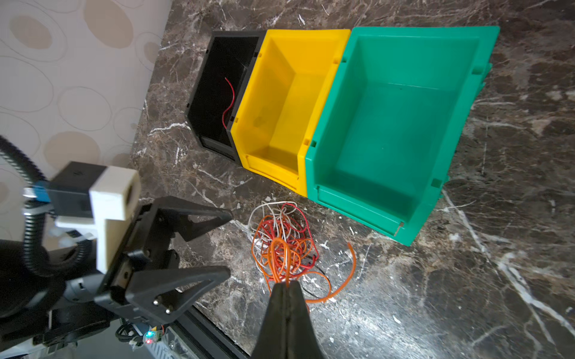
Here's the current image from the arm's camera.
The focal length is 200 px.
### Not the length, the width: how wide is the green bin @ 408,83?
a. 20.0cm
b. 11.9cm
b

